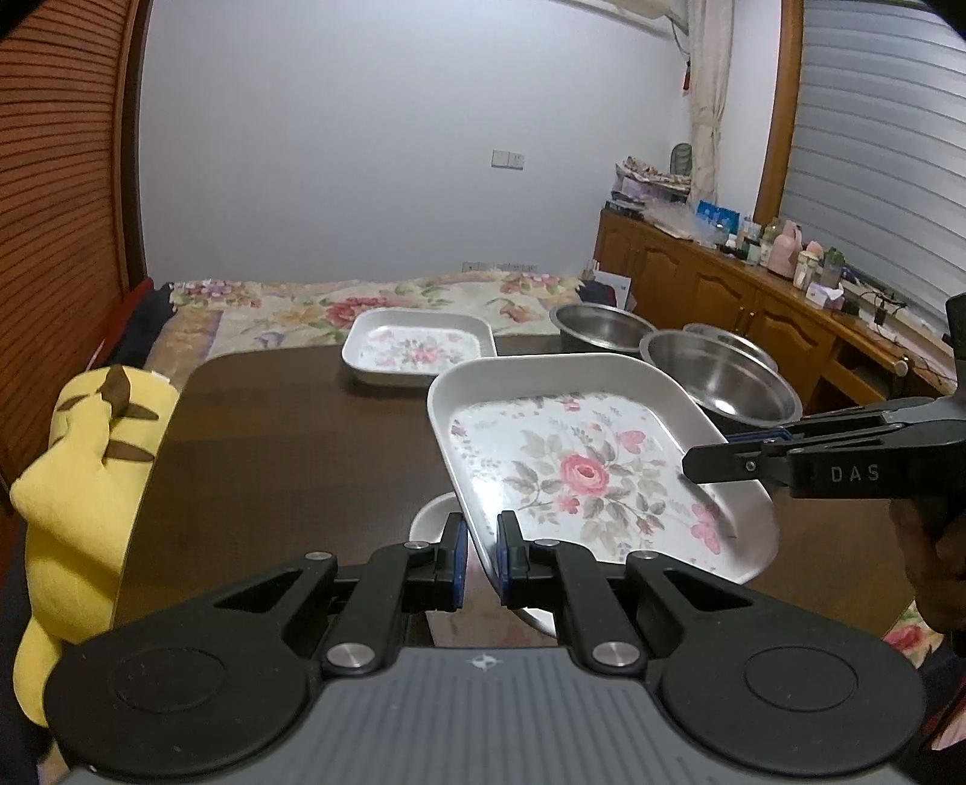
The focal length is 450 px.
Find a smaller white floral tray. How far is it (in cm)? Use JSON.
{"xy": [393, 347], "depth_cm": 45.8}
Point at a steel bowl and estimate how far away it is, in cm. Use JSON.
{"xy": [595, 317], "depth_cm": 52.7}
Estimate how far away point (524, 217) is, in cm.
217.3
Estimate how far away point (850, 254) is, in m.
1.310
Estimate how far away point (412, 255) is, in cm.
212.7
